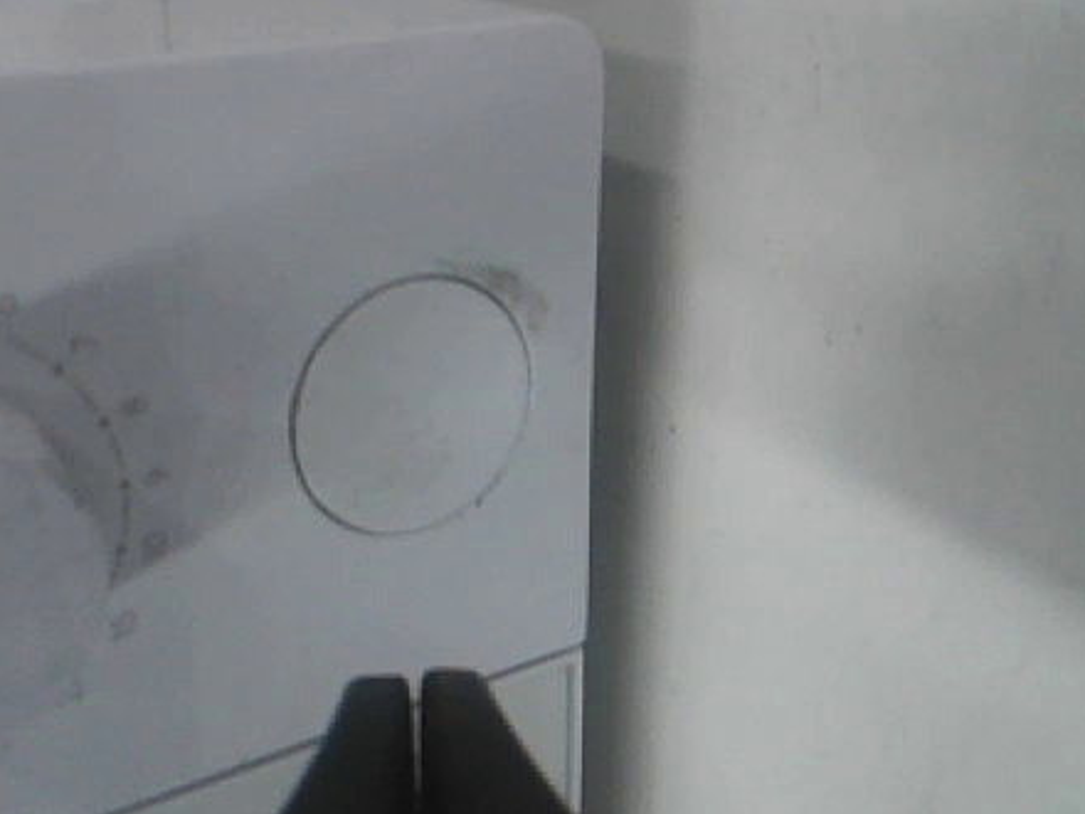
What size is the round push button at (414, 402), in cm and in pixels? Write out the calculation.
Real span: about 3.5 cm
Opposite edges: (325, 515), (498, 299)
Span in the image = sqrt((498 - 325)^2 + (515 - 299)^2) = 277 px
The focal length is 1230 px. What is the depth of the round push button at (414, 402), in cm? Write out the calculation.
Depth = focal length * real span / span in the image = 1230 * 3.5 / 277 = 15.5 cm
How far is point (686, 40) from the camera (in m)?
0.157
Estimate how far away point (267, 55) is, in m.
0.134
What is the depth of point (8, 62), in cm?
12.9
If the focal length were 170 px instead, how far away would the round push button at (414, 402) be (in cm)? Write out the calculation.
Depth = focal length * real span / span in the image = 170 * 3.5 / 277 = 2.1 cm
